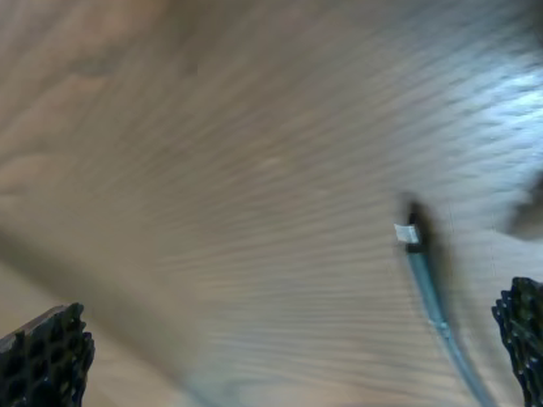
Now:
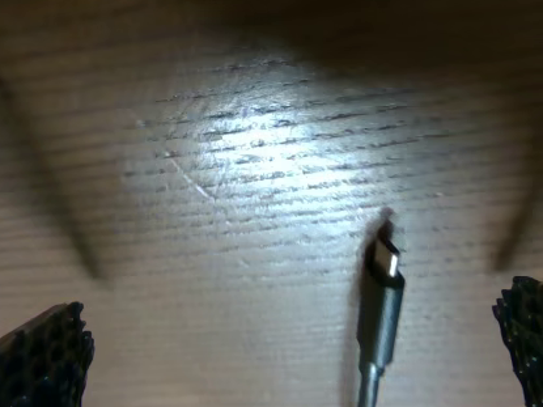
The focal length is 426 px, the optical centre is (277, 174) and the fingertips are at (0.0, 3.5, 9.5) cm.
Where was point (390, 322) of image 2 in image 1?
[431, 285]
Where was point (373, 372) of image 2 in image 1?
[433, 326]
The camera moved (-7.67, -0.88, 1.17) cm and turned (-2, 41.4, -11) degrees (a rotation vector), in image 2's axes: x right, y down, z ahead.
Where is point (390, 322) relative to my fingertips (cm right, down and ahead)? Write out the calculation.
In image 1: (431, 285)
Lens distortion: small
Corrected for the turn = (431, 285) rotated by (2, -41.4, 11) degrees = (87, 268)
Disparity in x = 87 - 390 = -303 px
Pixels from centre = 87 - 277 = -190 px
Depth = (focal length * move right - pixels from centre * move ahead) / disparity = (426 * (-7.67) - (-190) * 1.17) / (-303) = (-3267.42 - (-222.3)) / (-303) = -3045.12 / (-303) = 10.0 cm
Right of the camera = (x - centre x) * depth / focal length = (390 - 277) * 10.0 / 426 = 2.7 cm
Down from the camera = (y - centre y) * depth / focal length = (322 - 174) * 10.0 / 426 = 3.5 cm
From the fingertips = (right, down, depth) - fingertips = (2.7, 3.5, 10.0) - (0.0, 3.5, 9.5) = (2.7, 0.0, 0.5) cm
Between the fingers? maybe
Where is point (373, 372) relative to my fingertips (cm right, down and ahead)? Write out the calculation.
In image 1: (433, 326)
Lens distortion: small
Corrected for the turn = (433, 326) rotated by (2, -41.4, 11) degrees = (81, 310)
Disparity in x = 81 - 373 = -292 px
Pixels from centre = 81 - 277 = -196 px
Depth = (focal length * move right - pixels from centre * move ahead) / disparity = (426 * (-7.67) - (-196) * 1.17) / (-292) = (-3267.42 - (-229.32)) / (-292) = -3038.1 / (-292) = 10.4 cm
Right of the camera = (x - centre x) * depth / focal length = (373 - 277) * 10.4 / 426 = 2.3 cm
Down from the camera = (y - centre y) * depth / focal length = (372 - 174) * 10.4 / 426 = 4.8 cm
From the fingertips = (right, down, depth) - fingertips = (2.3, 4.8, 10.4) - (0.0, 3.5, 9.5) = (2.3, 1.3, 0.9) cm
Between the fingers? maybe
